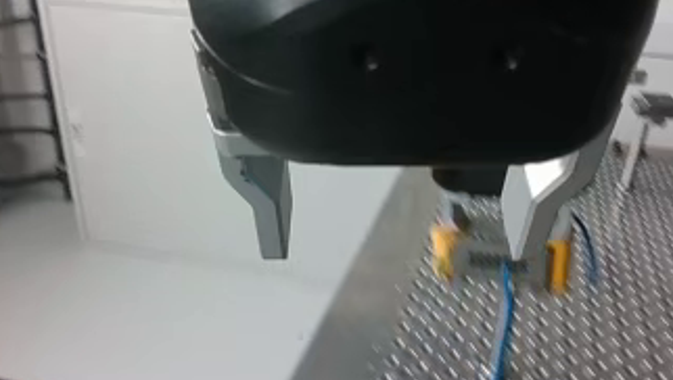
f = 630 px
Is the spot at <191, 195> farther from the camera than the spot at <638, 264>? Reply YES or NO.
YES
Guess how far the spot at <665, 15> is from the lens. Round it.
around 141 cm
Estimate how far the spot at <34, 353> lies from the spot at <151, 74> in the physical scene. Round it.
around 70 cm
Assess if the spot at <138, 57> is at a larger distance from the camera than the spot at <28, 55>. Reply YES or NO.
NO
What's the z-distance of the spot at <151, 74> from the camera? Round it.
around 156 cm
What's the z-distance of the spot at <34, 353> from the camera? Round it.
around 145 cm
What distance separates the spot at <191, 195> from the spot at <138, 57>? Round it.
around 37 cm
What is the Euclidean distance between the spot at <665, 15> and the spot at <28, 55>? Round it.
around 170 cm
